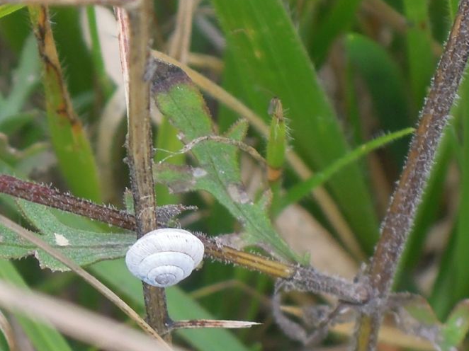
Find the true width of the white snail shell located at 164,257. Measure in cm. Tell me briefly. Best guess: 1.1cm.
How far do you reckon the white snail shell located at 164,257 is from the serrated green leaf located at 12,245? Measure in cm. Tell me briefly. ~2.4cm
